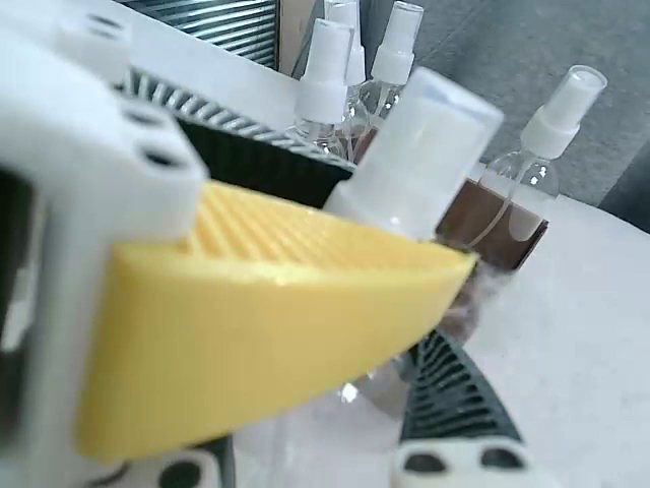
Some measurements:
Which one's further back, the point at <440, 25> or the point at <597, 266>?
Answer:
The point at <440, 25>
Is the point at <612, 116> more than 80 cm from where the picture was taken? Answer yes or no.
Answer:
No
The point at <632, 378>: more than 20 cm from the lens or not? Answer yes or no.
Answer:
Yes
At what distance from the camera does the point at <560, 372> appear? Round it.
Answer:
27 cm
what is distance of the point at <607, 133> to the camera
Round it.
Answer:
41 cm
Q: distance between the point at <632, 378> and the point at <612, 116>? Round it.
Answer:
24 cm
